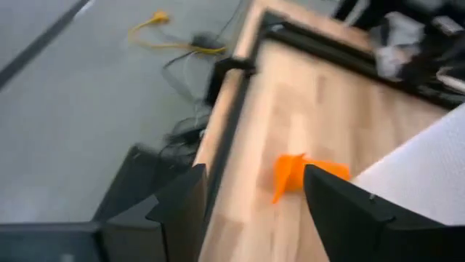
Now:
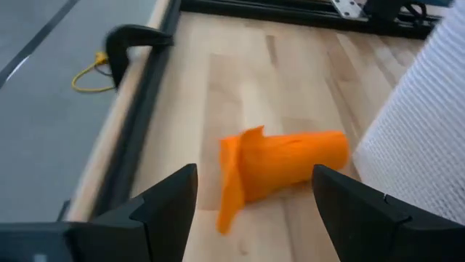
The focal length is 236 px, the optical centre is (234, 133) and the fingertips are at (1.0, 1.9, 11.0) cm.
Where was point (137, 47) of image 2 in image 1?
[231, 69]
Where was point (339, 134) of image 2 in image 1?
[345, 167]
